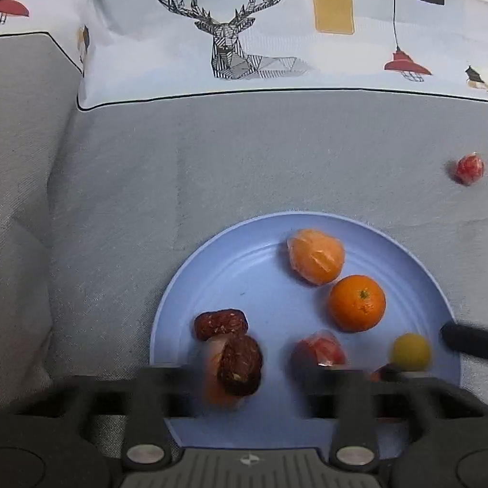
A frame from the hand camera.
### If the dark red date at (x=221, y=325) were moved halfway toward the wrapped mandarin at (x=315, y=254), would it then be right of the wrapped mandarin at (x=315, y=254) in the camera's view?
no

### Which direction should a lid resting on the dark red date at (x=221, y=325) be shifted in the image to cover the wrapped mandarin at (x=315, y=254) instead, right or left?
right

